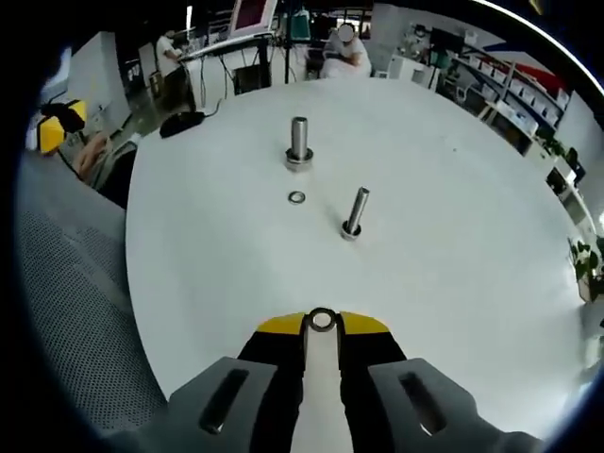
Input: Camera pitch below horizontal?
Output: 56 degrees
